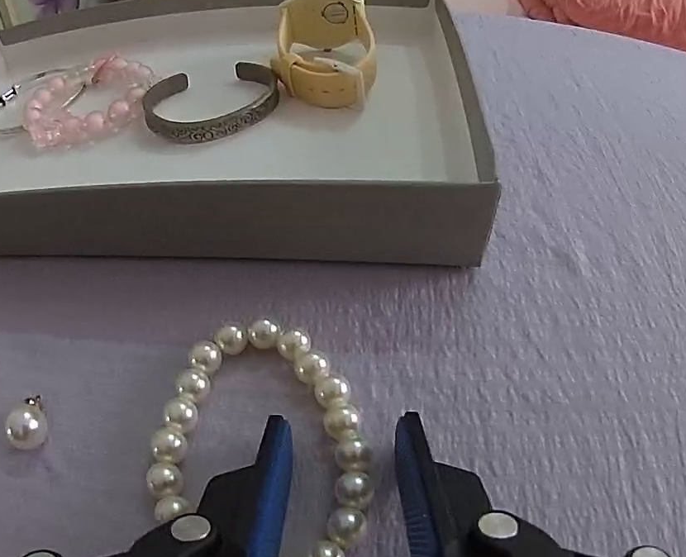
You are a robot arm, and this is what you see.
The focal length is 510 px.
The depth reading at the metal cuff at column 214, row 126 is 210mm.
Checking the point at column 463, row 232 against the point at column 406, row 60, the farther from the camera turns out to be the point at column 406, row 60.
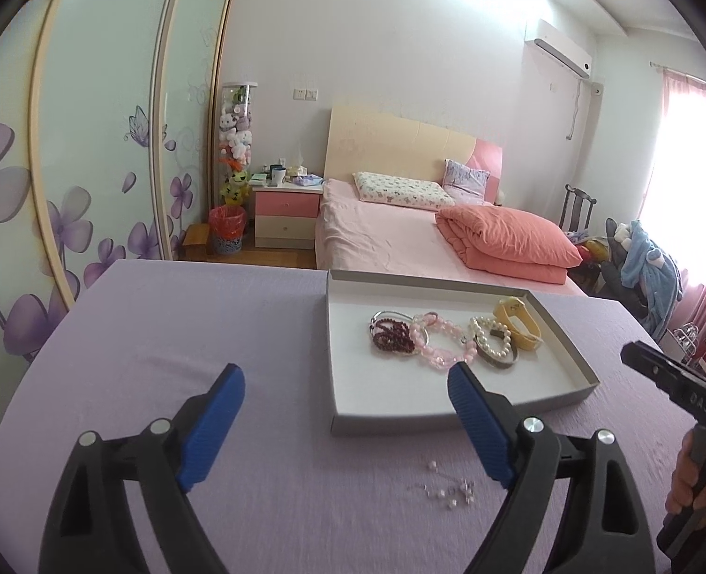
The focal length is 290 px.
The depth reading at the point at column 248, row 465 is 174mm.
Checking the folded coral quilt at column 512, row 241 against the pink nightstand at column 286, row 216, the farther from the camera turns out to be the pink nightstand.
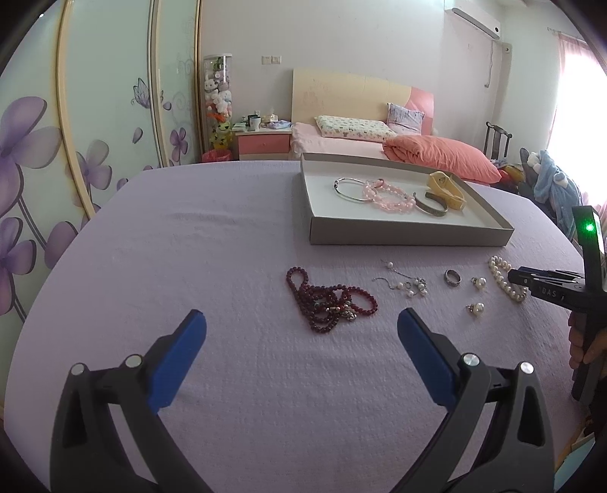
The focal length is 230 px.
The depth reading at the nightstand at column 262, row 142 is 1783mm.
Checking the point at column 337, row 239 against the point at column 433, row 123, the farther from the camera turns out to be the point at column 433, row 123.
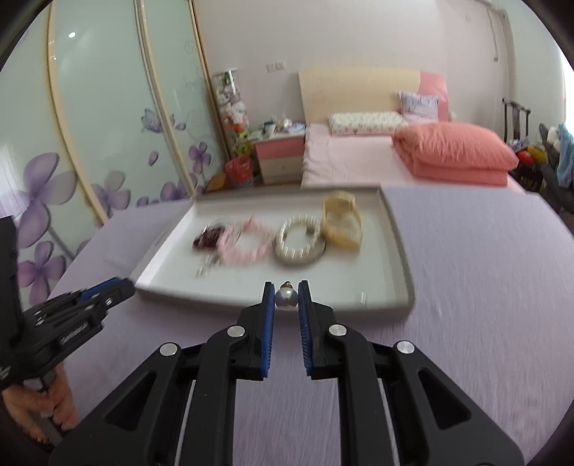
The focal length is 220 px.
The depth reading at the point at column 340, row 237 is 253mm.
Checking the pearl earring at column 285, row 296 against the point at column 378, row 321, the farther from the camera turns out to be the point at column 378, row 321.
